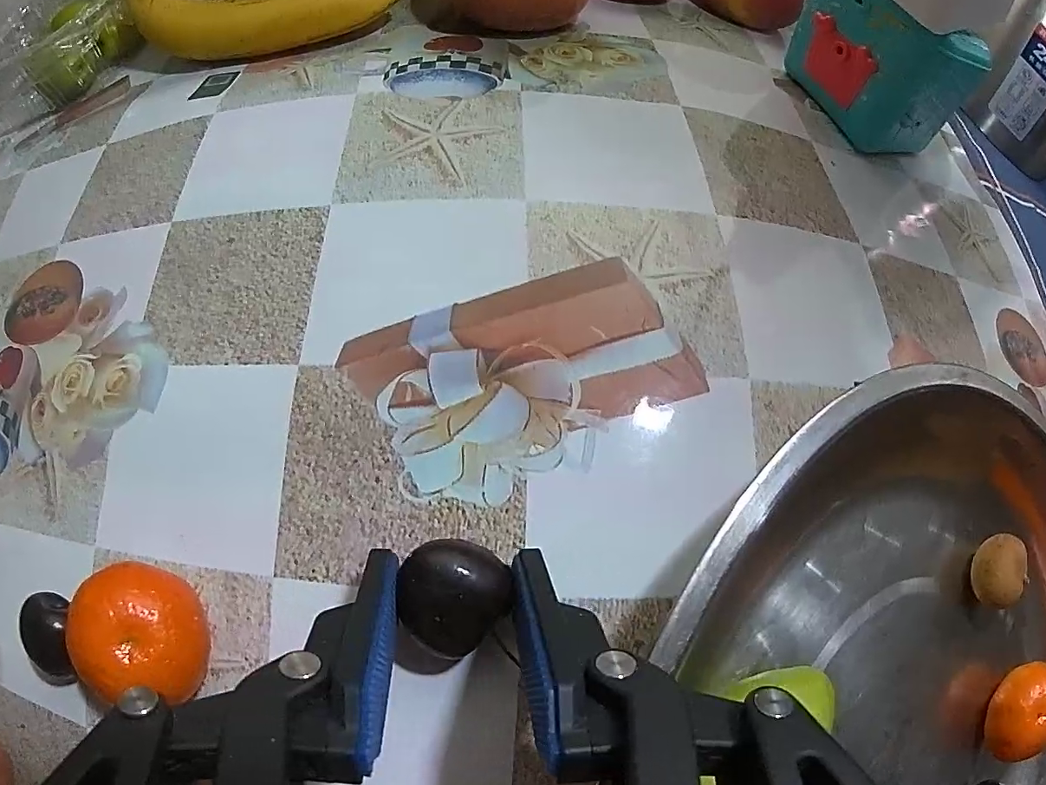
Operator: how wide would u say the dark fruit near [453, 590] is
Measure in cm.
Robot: About 2.4 cm, judging by the image.
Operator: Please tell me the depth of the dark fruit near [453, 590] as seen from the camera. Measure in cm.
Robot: Looks like 10.9 cm.
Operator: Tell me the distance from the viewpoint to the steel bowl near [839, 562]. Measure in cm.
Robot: Approximately 12.0 cm.
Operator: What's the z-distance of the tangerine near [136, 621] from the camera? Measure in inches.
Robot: Close to 4.1 in.
